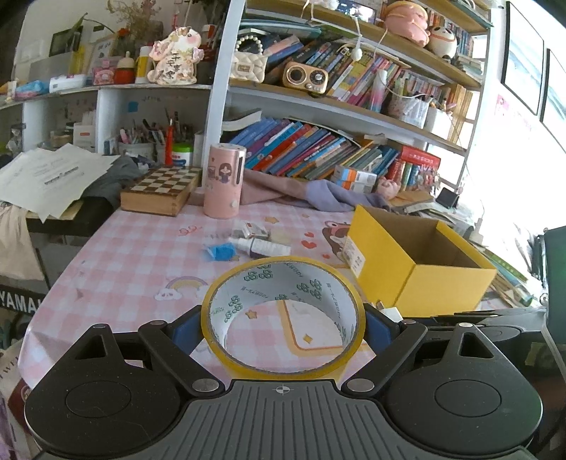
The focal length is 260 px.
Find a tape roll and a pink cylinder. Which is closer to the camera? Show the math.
Tape roll: pixel (305, 280), depth: about 15.9 cm
Pink cylinder: pixel (226, 159), depth: about 53.6 cm
Depths: 15.9 < 53.6
Closer: tape roll
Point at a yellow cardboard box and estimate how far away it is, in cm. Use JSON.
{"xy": [407, 262], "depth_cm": 34.6}
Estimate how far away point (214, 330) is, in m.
0.122
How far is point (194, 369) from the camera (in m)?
0.067
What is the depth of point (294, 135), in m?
0.818
